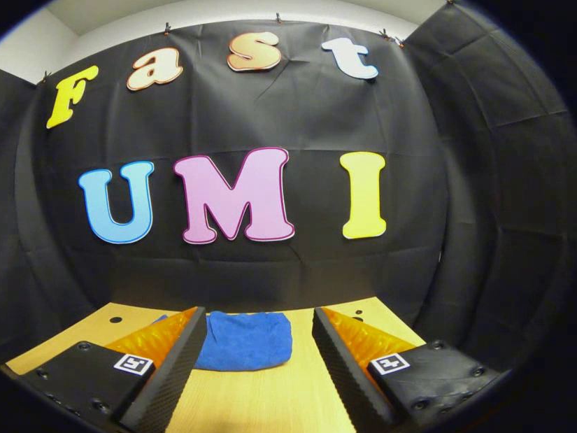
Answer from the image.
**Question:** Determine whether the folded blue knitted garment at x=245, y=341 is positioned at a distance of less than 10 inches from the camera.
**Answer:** no

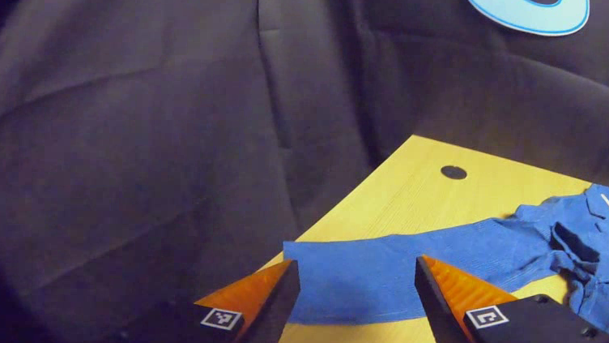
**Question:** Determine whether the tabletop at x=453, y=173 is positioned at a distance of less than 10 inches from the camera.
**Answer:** no

